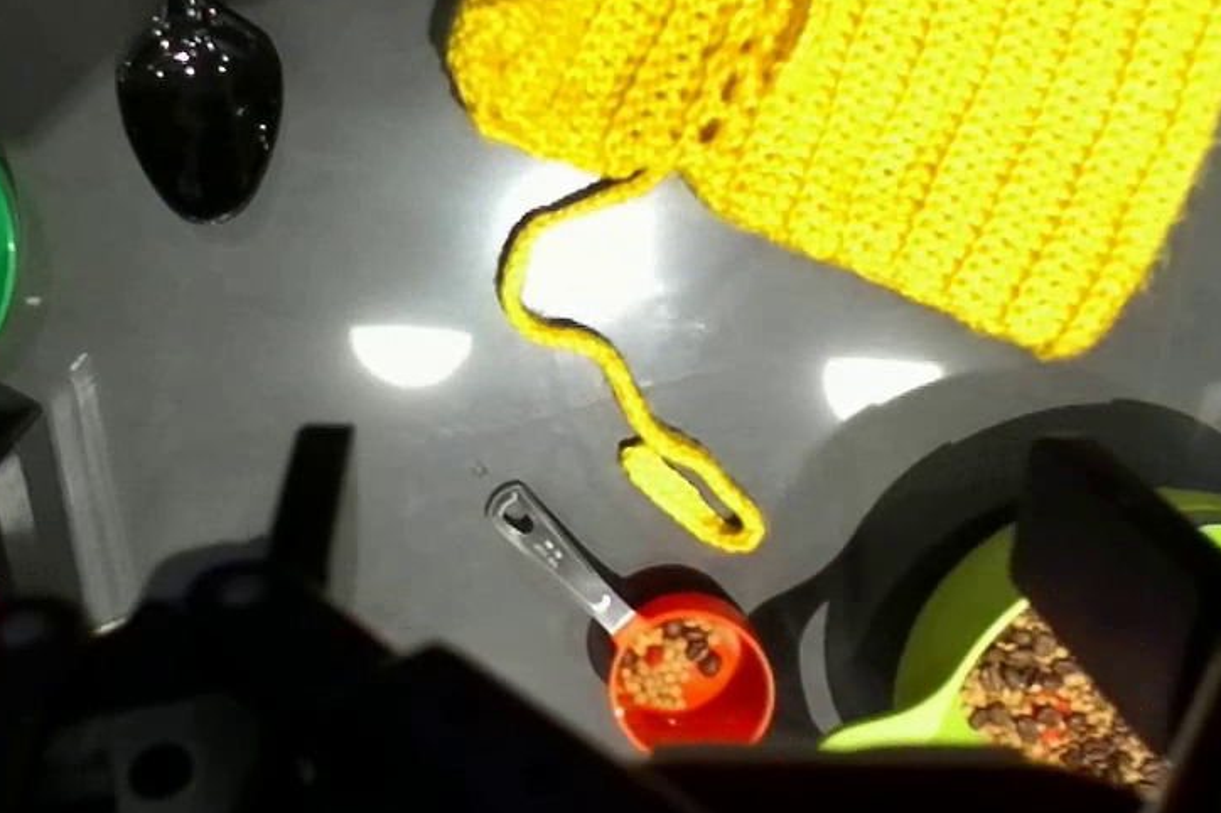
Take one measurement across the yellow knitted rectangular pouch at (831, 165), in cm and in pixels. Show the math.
Actual span ≈ 26.7 cm
Edge pixels: (449, 43), (1148, 266)
Span in pixels = √((1148 - 449)² + (266 - 43)²) = 734 px
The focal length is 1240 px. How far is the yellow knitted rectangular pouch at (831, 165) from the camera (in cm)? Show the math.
Depth = focal length · actual span / span in pixels = 1240 · 26.7 / 734 = 45.1 cm
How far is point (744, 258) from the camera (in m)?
0.469
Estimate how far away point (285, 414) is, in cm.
48.1
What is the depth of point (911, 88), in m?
0.435
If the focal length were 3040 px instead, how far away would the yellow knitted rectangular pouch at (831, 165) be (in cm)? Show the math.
Depth = focal length · actual span / span in pixels = 3040 · 26.7 / 734 = 110.6 cm
